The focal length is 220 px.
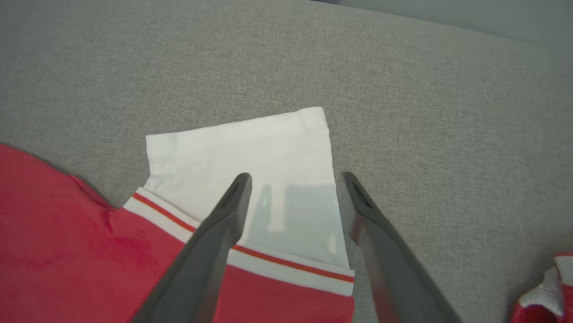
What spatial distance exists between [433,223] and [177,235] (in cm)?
18.3

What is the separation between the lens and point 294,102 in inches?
7.03

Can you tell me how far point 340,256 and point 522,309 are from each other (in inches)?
5.29

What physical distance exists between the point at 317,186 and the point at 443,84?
144mm

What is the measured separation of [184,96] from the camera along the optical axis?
177 millimetres

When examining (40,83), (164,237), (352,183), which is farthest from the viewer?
(40,83)

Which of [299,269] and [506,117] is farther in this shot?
[506,117]

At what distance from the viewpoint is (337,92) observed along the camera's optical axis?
7.16 inches

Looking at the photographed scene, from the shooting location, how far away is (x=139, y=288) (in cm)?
14.8

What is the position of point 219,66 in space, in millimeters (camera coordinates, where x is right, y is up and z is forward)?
(-55, 79, 185)

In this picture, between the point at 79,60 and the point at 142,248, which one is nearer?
the point at 142,248

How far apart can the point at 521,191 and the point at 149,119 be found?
11.88 inches

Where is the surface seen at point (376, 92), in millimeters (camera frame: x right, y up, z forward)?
(76, 56, 183)

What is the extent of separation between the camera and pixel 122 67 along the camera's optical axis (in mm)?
184

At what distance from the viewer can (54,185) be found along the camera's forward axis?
0.512 feet

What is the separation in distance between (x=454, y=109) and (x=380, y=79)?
0.067 meters

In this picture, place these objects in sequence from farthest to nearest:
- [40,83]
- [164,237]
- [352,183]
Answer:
[40,83] > [164,237] > [352,183]

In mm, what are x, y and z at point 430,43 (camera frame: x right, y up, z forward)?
(134, 107, 200)

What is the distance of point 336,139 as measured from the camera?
172mm

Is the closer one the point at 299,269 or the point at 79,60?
the point at 299,269

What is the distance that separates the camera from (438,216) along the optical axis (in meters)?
0.163

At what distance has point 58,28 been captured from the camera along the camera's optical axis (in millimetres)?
195

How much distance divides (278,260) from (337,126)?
10.8 centimetres
